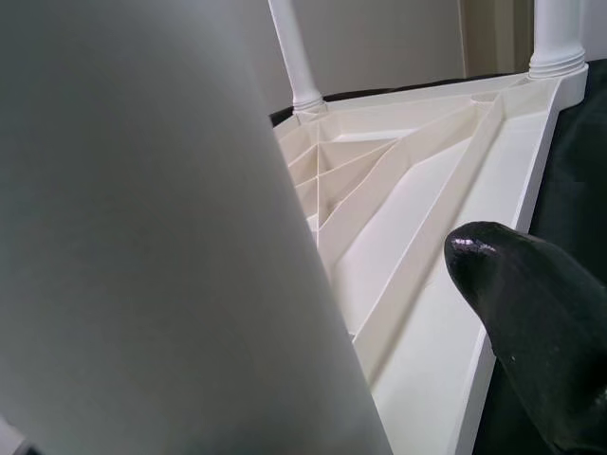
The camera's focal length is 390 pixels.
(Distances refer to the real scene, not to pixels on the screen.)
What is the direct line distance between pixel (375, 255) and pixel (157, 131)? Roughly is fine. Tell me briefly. roughly 0.21m
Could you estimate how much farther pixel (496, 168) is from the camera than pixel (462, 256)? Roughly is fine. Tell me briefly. 0.20m behind.
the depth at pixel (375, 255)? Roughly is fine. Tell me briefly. Looks like 0.25m.
